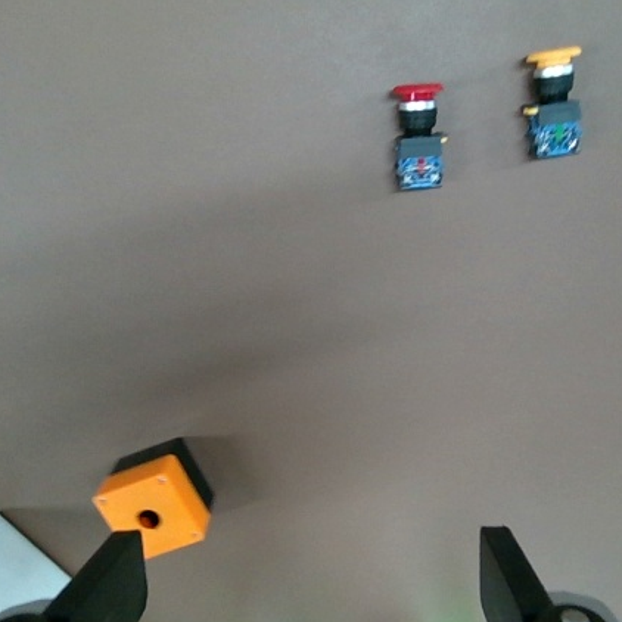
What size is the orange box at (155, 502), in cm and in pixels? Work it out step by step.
Physical size ≈ 9.0 cm
Endpoints: (110, 525), (203, 478)
Size in the image = sqrt((203 - 110)^2 + (525 - 478)^2) = 104 px
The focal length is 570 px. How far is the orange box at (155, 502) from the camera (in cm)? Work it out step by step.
Depth = focal length * physical size / size in the image = 570 * 9.0 / 104 = 49.3 cm
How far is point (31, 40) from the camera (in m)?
0.426
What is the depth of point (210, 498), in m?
0.560
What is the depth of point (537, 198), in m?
0.479
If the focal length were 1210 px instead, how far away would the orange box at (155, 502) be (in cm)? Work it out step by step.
Depth = focal length * physical size / size in the image = 1210 * 9.0 / 104 = 104.7 cm
